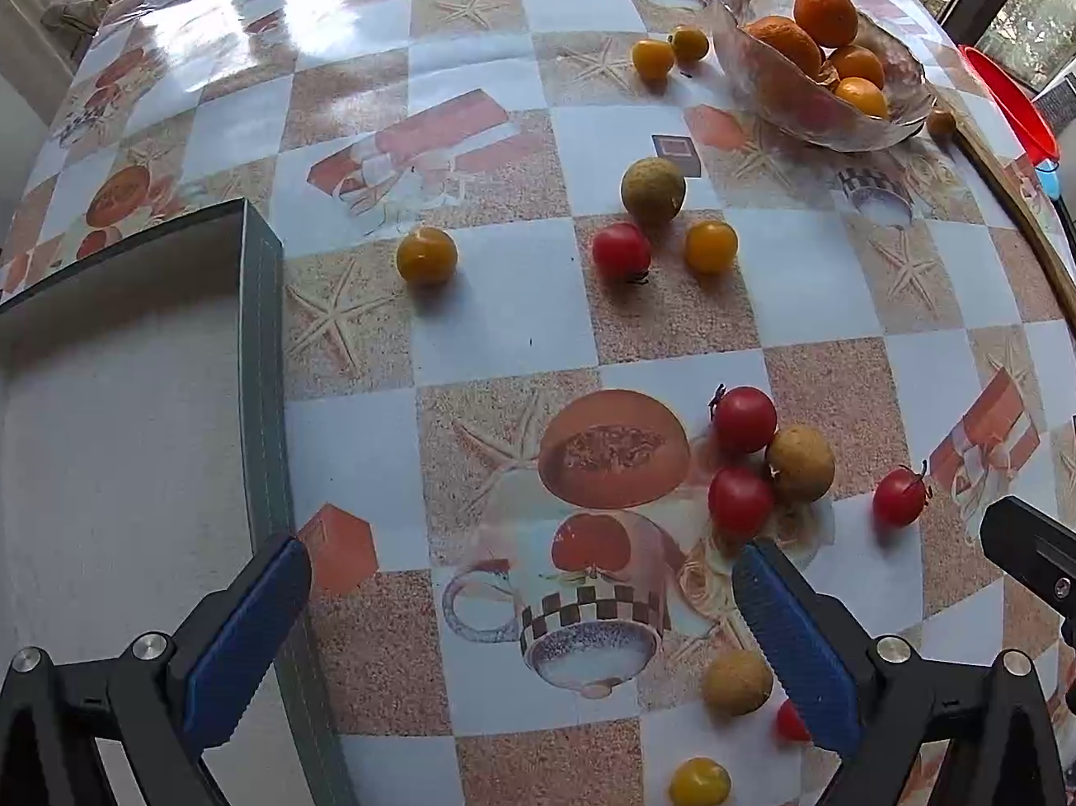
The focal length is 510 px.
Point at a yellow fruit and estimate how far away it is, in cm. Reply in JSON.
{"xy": [425, 255], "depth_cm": 17.6}
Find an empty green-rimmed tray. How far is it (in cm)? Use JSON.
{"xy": [262, 325], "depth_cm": 17.1}
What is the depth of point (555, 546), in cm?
16.7
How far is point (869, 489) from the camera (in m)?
0.17
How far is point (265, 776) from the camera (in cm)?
14.0
